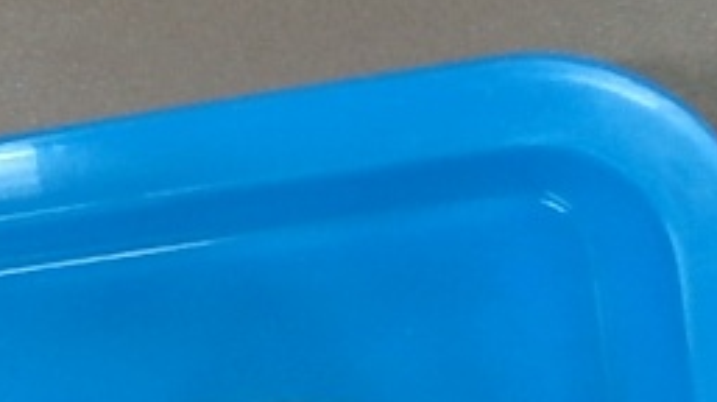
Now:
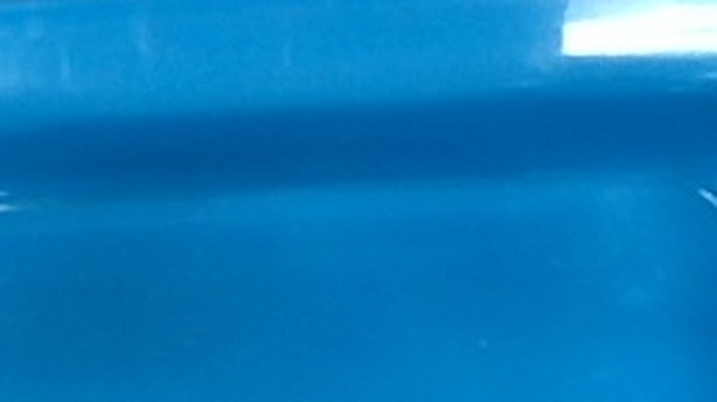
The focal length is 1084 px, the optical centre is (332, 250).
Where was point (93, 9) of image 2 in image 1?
[97, 136]
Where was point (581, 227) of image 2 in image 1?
[471, 240]
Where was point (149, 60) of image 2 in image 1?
[138, 166]
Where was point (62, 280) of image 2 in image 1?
[102, 311]
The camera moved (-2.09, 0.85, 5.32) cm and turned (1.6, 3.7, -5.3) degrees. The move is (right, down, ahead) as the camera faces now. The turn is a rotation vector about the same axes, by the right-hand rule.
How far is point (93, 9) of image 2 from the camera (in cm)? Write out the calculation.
Same point in image 1: (97, 136)
Lens distortion: small
With the camera's turn undone = (97, 136) rotated by (-1.6, -3.7, 5.3) degrees = (34, 140)
Parallax in y = 140 − 9 = 131 px
Pixels from centre = 140 − 250 = -110 px
Depth = (focal length × move down − pixels from centre × move ahead) / parallax = (1084 × 0.85 − (-110) × 5.32) / 131 = (921.4 − (-585.2)) / 131 = 1506.6 / 131 = 11.5 cm
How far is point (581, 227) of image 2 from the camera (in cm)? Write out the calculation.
Same point in image 1: (471, 240)
Lens distortion: small
With the camera's turn undone = (471, 240) rotated by (-1.6, -3.7, 5.3) degrees = (399, 280)
Parallax in x = 399 − 581 = -182 px
Pixels from centre = 399 − 332 = 67 px
Depth = (focal length × move right − pixels from centre × move ahead) / parallax = (1084 × (-2.09) − 67 × 5.32) / (-182) = (-2265.56 − 356.44) / (-182) = -2622 / (-182) = 14.4 cm
